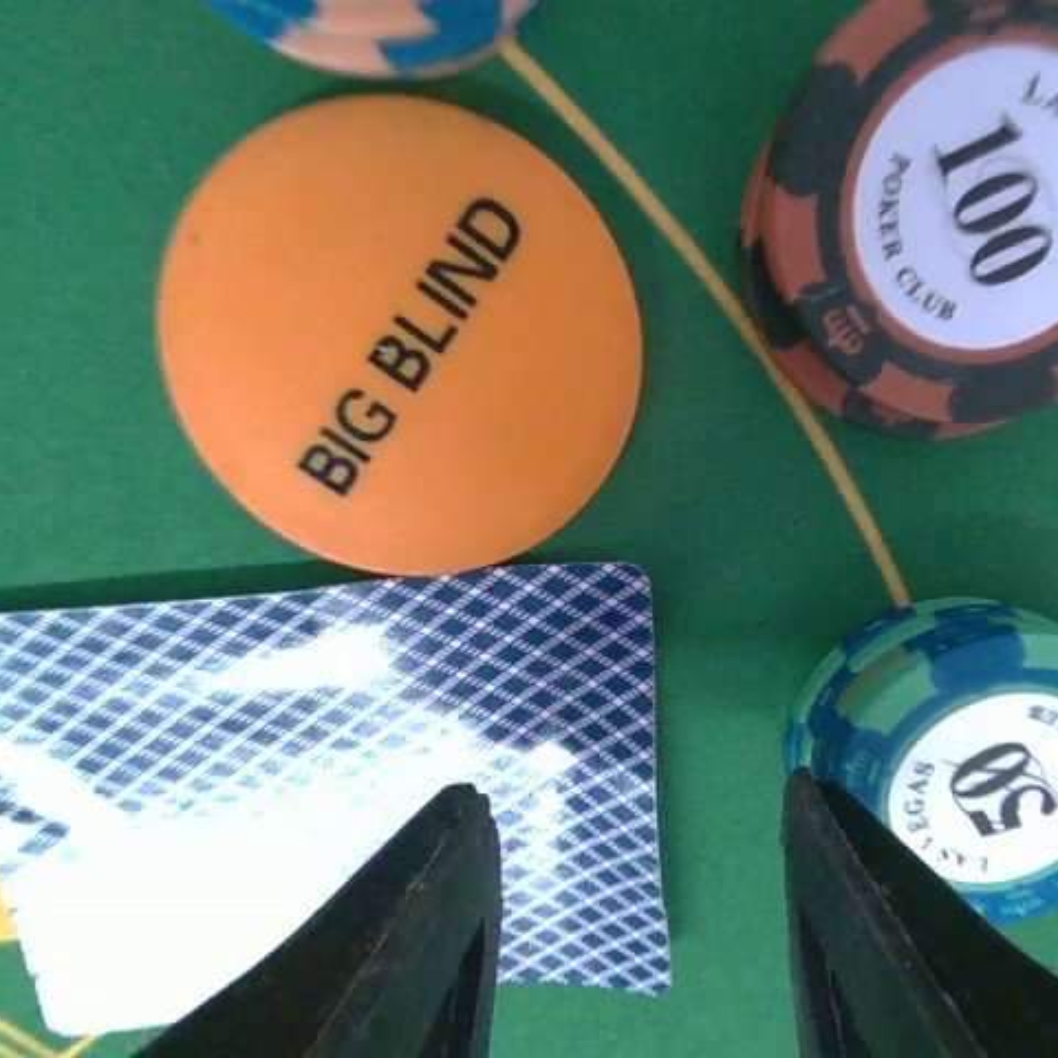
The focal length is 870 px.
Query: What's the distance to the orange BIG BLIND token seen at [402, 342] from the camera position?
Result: 0.087 m
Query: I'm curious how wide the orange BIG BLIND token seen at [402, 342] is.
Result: 0.048 m
